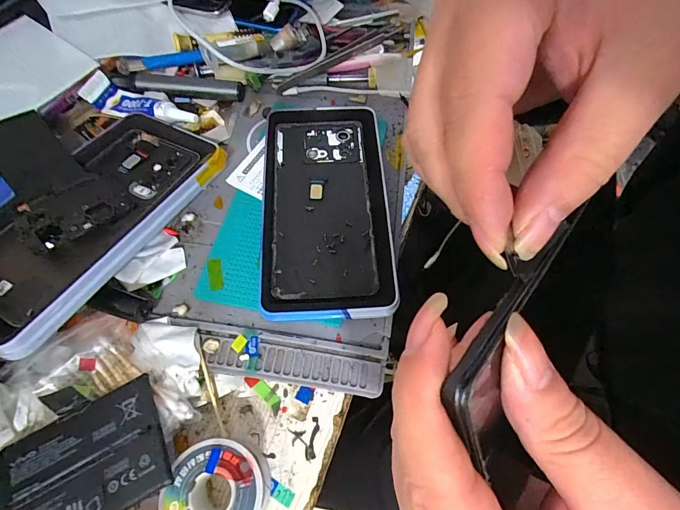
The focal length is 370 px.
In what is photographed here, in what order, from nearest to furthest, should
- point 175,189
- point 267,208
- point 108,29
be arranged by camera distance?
point 175,189 → point 267,208 → point 108,29

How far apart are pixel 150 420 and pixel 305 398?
0.093 m

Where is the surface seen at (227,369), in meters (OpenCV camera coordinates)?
(-0.076, 0.077, 0.248)

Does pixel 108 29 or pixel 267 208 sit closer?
pixel 267 208

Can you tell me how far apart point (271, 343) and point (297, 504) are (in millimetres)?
98

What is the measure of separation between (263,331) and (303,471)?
0.092m

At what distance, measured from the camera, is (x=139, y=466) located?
0.196 m

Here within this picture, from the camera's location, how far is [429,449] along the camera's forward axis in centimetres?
9.4

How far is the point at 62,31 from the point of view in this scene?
0.321 metres

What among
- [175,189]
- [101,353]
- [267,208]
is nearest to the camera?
[101,353]

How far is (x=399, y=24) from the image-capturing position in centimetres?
41.2

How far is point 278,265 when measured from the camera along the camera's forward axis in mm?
266

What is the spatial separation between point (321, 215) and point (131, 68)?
228 millimetres

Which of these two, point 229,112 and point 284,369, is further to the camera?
point 229,112

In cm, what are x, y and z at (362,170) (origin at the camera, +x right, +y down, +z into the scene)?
(1.9, -7.0, 30.2)

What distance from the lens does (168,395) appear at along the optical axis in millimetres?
226

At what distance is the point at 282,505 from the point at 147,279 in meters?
0.175

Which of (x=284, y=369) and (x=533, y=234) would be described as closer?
(x=533, y=234)

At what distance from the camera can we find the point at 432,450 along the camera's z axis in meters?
0.094

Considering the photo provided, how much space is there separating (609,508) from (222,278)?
0.789 feet

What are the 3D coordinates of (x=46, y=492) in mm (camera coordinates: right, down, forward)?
(-154, 125, 193)

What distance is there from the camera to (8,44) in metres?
0.310

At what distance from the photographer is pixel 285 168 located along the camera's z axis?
12.01 inches
